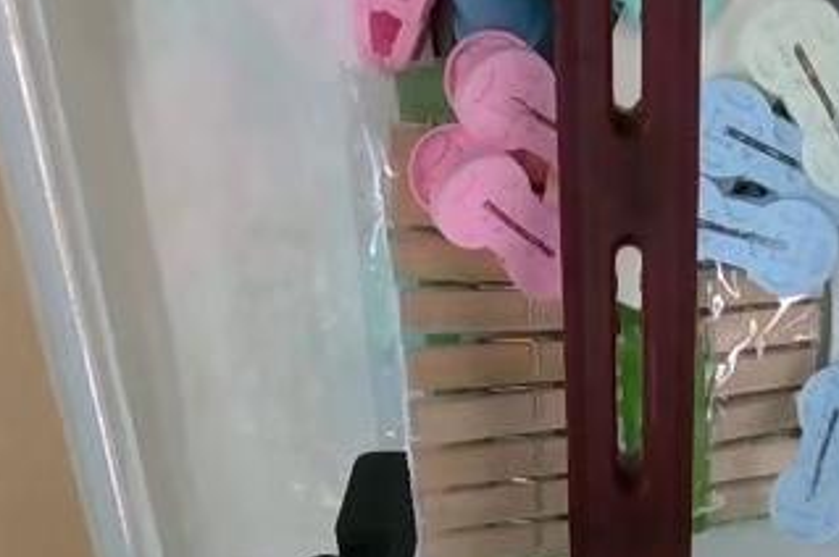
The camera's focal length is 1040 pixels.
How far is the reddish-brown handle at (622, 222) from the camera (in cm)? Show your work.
True size ≈ 1.9 cm
Opposite edges: (564, 222), (695, 222)
Size in pixels = 695 − 564 = 131 px
Depth = focal length × true size / size in pixels = 1040 × 1.9 / 131 = 15.1 cm
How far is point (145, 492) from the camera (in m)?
0.188
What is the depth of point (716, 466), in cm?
32.0
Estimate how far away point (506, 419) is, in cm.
29.5
